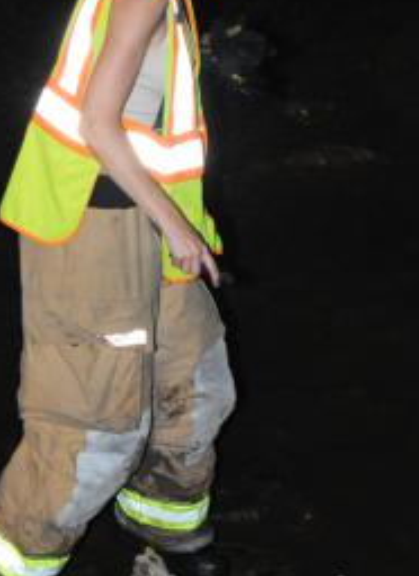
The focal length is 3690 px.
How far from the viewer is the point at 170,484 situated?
922 centimetres

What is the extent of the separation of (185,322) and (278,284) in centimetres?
422

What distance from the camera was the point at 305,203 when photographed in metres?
14.3

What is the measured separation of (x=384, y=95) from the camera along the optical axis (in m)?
16.4

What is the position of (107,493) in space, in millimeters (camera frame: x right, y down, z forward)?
(-241, 486, 8697)

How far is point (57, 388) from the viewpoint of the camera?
329 inches

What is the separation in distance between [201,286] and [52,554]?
28.7 inches

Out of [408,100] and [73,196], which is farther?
[408,100]

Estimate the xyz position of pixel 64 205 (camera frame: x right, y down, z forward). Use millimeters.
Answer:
(-317, -180, 8070)

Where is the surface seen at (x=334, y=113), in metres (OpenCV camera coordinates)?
(0.54, -0.76, 16.00)

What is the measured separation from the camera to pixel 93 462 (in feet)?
27.9

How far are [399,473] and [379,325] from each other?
1740 millimetres

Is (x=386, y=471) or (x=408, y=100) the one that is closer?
(x=386, y=471)

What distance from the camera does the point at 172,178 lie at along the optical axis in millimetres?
8195

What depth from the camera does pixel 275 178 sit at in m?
14.7

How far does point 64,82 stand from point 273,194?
6.49 metres

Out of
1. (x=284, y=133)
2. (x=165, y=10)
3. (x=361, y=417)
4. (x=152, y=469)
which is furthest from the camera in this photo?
(x=284, y=133)

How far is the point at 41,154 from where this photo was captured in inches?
320

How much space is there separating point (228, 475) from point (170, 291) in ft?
6.60

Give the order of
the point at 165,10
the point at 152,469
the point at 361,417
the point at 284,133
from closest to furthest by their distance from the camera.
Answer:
the point at 165,10
the point at 152,469
the point at 361,417
the point at 284,133

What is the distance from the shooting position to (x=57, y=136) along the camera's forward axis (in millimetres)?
8041

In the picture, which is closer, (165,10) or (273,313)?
(165,10)

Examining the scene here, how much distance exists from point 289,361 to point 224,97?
453 cm
